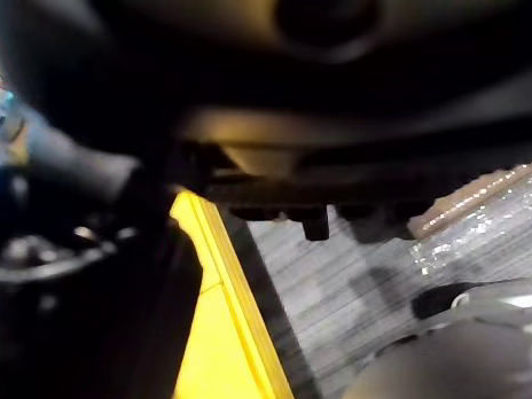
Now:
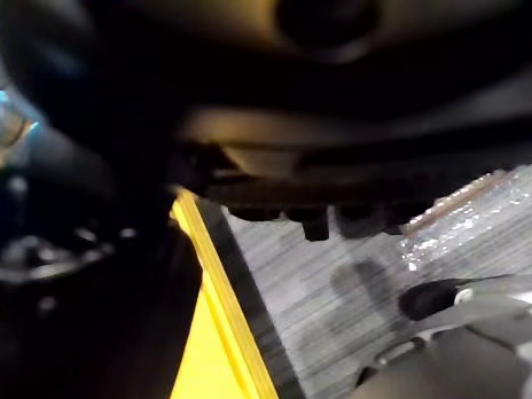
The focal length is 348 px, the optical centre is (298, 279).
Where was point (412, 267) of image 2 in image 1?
[425, 272]
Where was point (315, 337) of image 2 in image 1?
[331, 339]
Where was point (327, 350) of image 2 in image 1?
[342, 351]
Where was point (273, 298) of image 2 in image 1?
[290, 301]
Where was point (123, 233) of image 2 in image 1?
on the gripper
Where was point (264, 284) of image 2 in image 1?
[282, 288]
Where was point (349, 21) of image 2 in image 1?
on the gripper
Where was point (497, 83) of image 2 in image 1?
on the gripper
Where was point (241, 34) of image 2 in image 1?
on the gripper
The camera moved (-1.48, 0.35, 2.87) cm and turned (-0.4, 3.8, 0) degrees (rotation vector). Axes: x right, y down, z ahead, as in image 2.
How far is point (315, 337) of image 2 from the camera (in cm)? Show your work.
Match in image 1: (331, 339)
Lens distortion: small
With the camera's turn undone = (331, 339) rotated by (0.4, -3.8, 0) degrees = (308, 336)
Shift in x = 308 - 315 = -7 px, too small to triangulate
Depth by eye ≈ 70.5 cm
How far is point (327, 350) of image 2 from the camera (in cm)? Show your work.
Match in image 1: (342, 351)
Lens distortion: small
With the camera's turn undone = (342, 351) rotated by (0.4, -3.8, 0) degrees = (319, 348)
Shift in x = 319 - 327 = -8 px, too small to triangulate
Depth by eye ≈ 69.7 cm
